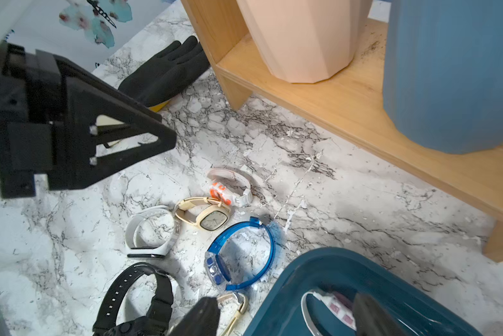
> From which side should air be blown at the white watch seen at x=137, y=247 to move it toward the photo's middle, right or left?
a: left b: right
a
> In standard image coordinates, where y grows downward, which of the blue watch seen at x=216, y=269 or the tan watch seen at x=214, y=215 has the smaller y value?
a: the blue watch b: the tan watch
b
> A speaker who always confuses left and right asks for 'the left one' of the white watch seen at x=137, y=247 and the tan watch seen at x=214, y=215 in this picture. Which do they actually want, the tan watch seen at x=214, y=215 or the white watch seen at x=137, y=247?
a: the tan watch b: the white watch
a
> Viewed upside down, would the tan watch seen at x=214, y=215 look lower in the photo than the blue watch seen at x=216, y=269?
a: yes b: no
a
